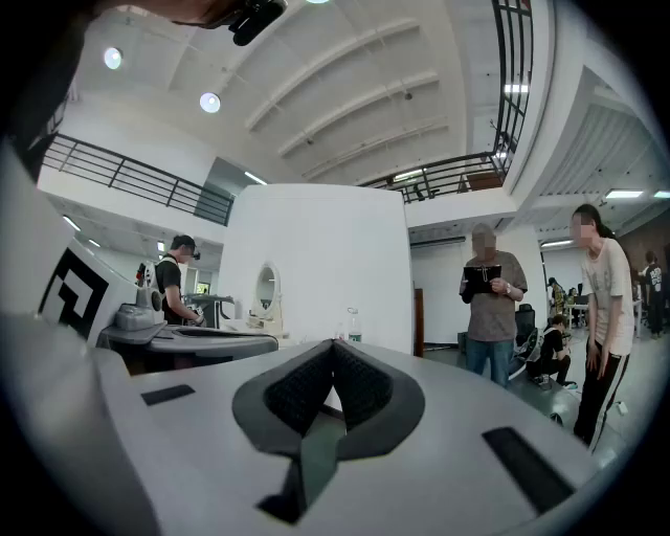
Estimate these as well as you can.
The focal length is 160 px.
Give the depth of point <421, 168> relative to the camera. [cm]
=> 243 cm, roughly.
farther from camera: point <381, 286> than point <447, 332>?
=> no
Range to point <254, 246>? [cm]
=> Depth: 222 cm.
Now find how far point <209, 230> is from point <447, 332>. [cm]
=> That's roughly 528 cm.
